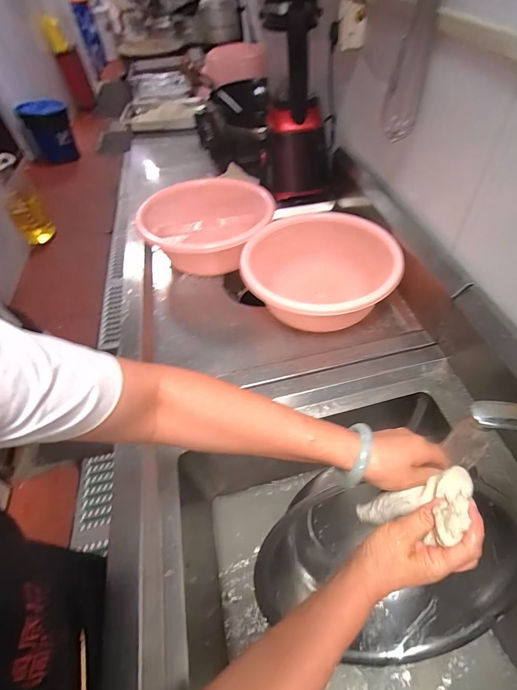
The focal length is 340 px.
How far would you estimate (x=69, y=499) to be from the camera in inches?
56.40

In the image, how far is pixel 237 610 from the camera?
64.6 centimetres

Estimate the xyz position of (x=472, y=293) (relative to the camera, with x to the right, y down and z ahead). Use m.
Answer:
(0.389, -0.089, 0.571)

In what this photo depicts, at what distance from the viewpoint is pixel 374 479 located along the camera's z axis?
33.8 cm

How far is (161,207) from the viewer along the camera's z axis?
3.605 feet

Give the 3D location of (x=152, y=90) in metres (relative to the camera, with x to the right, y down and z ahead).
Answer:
(-0.501, -1.279, 1.959)

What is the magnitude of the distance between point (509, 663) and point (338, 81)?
140.0cm

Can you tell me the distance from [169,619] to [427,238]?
31.10 inches

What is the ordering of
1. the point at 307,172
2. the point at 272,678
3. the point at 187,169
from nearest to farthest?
1. the point at 272,678
2. the point at 307,172
3. the point at 187,169

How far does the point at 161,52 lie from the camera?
2.116 metres

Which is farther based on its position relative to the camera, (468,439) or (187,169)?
(187,169)

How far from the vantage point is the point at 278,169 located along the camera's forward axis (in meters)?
1.168

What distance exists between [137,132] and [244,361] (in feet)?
4.810

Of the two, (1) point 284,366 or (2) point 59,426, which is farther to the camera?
(1) point 284,366

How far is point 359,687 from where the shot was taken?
1.778 ft

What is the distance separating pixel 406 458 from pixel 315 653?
7.58 inches

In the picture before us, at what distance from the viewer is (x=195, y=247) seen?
0.829 metres

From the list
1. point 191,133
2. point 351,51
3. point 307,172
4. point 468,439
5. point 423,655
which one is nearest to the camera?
point 468,439

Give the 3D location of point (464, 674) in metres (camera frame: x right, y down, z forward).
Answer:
(0.360, 0.575, 0.509)

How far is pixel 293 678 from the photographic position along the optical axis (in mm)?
262

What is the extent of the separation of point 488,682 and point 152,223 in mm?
1313

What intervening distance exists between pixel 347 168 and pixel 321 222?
1.060 ft

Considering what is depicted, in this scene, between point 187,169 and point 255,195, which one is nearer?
point 255,195
